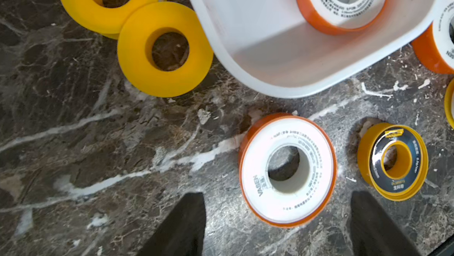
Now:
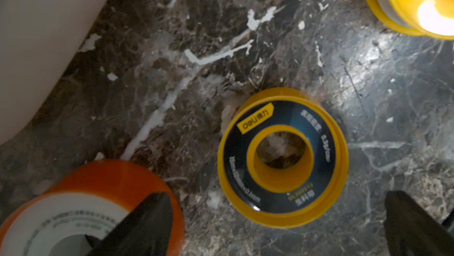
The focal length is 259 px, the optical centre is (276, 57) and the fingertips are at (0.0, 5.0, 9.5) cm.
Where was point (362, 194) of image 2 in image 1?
[410, 206]
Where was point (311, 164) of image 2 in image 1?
[408, 170]
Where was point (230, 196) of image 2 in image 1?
[364, 168]
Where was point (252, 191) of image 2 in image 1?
[377, 170]
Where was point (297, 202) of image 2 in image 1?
[394, 187]
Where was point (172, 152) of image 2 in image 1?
[331, 130]
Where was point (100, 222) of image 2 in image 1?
[311, 146]
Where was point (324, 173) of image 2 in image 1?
[411, 178]
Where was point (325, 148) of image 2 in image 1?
[416, 165]
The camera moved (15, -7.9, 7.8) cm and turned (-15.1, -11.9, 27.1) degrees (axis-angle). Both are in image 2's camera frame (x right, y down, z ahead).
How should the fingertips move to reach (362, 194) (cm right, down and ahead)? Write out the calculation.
Same point in image 1: (410, 206)
Lens distortion: small
Corrected for the turn = (410, 206) rotated by (15.1, 11.9, -27.1) degrees = (516, 51)
Disparity in x = 516 - 362 = 154 px
Pixels from centre = 516 - 276 = 240 px
Depth = (focal length * move right - pixels from centre * move ahead) / disparity = (259 * 15 - 240 * 7.8) / 154 = (3885 - 1872) / 154 = 2013 / 154 = 13.1 cm
Right of the camera ≈ 4.4 cm
Down from the camera ≈ 6.5 cm
Offset = (right, down, depth) - fingertips = (4.4, 6.5, 13.1) - (0.0, 5.0, 9.5) = (4.4, 1.5, 3.6) cm
Between the fingers? no
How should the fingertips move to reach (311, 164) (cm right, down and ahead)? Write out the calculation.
Same point in image 1: (408, 170)
Lens distortion: small
Corrected for the turn = (408, 170) rotated by (15.1, 11.9, -27.1) degrees = (502, 18)
Disparity in x = 502 - 311 = 191 px
Pixels from centre = 502 - 276 = 226 px
Depth = (focal length * move right - pixels from centre * move ahead) / disparity = (259 * 15 - 226 * 7.8) / 191 = (3885 - 1762.8) / 191 = 2122.2 / 191 = 11.1 cm
Right of the camera ≈ 1.5 cm
Down from the camera ≈ 4.3 cm
Offset = (right, down, depth) - fingertips = (1.5, 4.3, 11.1) - (0.0, 5.0, 9.5) = (1.5, -0.7, 1.6) cm
Between the fingers? no
